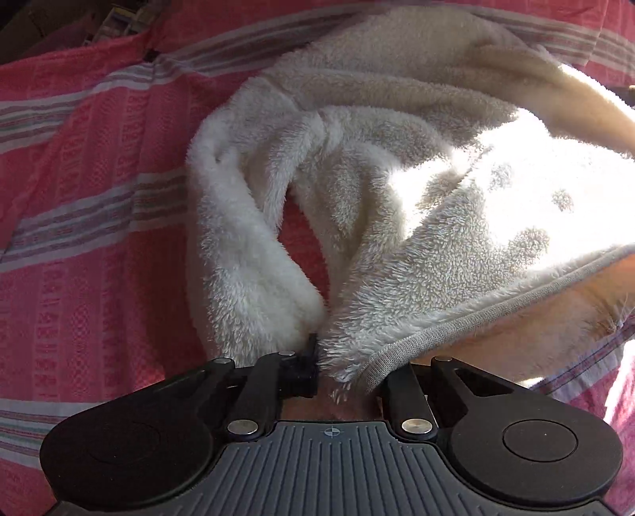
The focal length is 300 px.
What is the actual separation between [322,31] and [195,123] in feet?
0.726

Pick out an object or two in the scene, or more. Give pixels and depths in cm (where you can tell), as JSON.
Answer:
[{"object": "fluffy white fleece garment", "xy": [397, 206]}, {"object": "pink striped cloth", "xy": [87, 222], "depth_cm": 27.9}]

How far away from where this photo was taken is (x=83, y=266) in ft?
0.855

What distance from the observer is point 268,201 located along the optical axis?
23.6 cm

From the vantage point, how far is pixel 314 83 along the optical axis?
9.34 inches

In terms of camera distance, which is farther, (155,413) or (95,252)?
(95,252)

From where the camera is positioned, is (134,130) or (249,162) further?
(134,130)

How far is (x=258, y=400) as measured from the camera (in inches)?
2.74

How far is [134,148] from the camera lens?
0.310 m

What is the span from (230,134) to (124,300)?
195mm

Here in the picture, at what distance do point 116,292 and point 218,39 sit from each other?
38.8cm

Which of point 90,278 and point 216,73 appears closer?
point 90,278

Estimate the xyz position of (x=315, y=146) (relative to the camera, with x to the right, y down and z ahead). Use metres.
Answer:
(-0.011, -0.106, 0.239)

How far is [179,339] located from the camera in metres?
0.234

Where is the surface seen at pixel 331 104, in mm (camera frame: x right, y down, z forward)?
(3, -154, 247)

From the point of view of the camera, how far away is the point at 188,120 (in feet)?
1.066

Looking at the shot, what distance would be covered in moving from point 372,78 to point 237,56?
9.84 inches

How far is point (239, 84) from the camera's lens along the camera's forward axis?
341 mm
